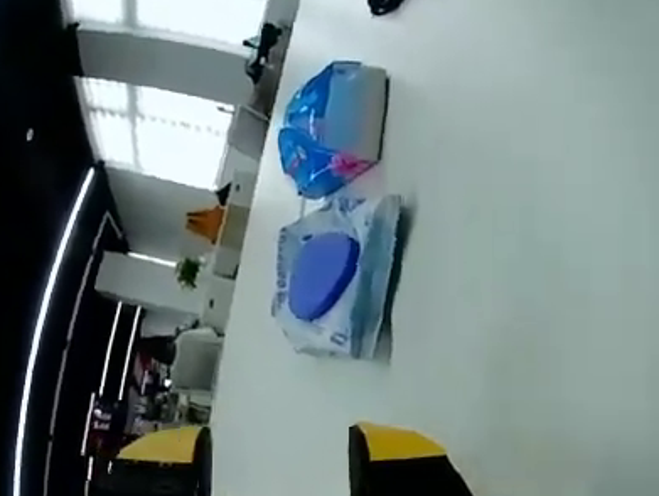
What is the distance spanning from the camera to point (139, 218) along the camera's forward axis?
5.44 meters

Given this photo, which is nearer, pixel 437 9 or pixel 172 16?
pixel 437 9

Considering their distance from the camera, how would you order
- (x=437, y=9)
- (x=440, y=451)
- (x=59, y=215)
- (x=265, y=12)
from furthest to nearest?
(x=59, y=215) > (x=265, y=12) > (x=437, y=9) > (x=440, y=451)

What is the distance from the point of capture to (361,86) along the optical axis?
30.0 centimetres

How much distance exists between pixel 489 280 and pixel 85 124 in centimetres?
508.7

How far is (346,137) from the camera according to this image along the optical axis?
28.9 centimetres

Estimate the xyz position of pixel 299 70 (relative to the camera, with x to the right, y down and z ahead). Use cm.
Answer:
(-7.6, -51.6, 93.9)

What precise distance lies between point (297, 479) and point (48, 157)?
184.37 inches

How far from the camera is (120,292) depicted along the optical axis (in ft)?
16.35

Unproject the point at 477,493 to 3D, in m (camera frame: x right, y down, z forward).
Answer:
(0.065, 0.099, 0.112)

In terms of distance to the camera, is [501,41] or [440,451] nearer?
[440,451]

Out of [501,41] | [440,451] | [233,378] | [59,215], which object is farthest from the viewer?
[59,215]

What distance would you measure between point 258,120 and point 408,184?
10.078ft

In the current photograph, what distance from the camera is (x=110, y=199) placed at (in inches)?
197.69

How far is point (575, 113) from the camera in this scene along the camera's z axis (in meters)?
0.12

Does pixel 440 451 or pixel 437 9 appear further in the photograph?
pixel 437 9

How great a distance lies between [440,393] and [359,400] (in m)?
0.08

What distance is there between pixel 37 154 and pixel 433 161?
178.66 inches

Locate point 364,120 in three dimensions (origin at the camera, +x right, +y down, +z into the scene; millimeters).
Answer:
(32, -110, 295)

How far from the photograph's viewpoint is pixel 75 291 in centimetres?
433.6

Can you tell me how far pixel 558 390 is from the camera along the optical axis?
0.10 m

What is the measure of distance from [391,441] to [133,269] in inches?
238.00

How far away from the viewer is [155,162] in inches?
172.42
